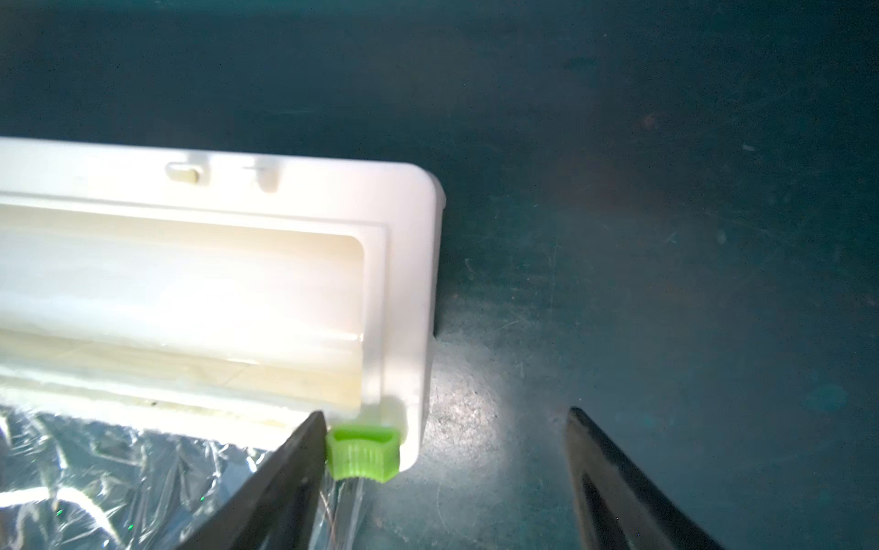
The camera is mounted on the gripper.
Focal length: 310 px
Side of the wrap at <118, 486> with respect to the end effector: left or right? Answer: left
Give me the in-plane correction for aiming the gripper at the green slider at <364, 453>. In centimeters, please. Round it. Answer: left 2 cm, down 0 cm
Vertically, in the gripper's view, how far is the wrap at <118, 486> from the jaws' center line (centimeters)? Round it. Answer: down 12 cm
